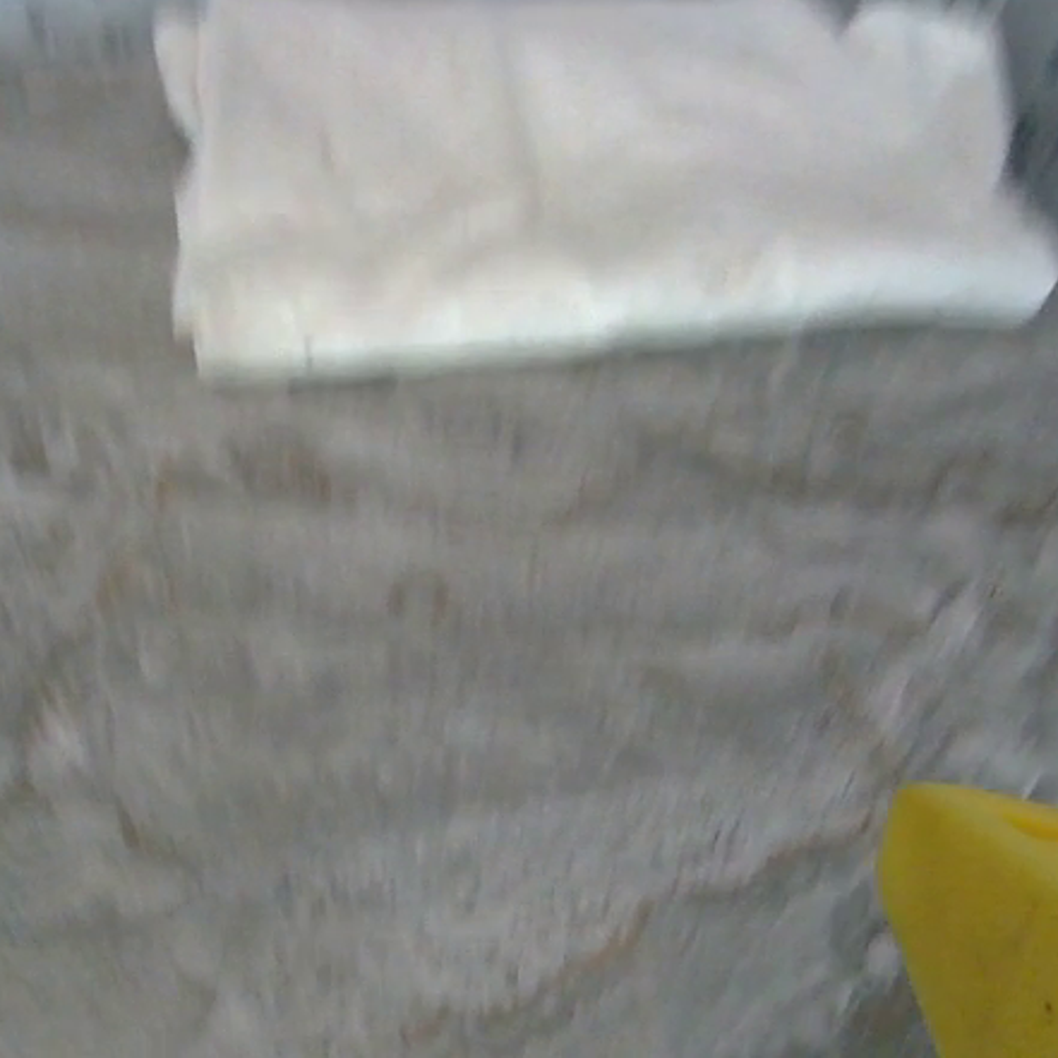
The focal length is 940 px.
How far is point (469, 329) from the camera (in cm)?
26.7
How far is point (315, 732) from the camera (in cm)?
20.6
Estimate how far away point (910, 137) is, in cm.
32.5
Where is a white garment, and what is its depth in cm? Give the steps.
Location: (437, 181)
Edge pixels: (183, 183), (1006, 150)
Size in the image = √((1006 - 183)² + (183 - 150)²) = 824 px
True size ≈ 28.3 cm
Depth = focal length × true size / size in the image = 940 × 28.3 / 824 = 32.3 cm
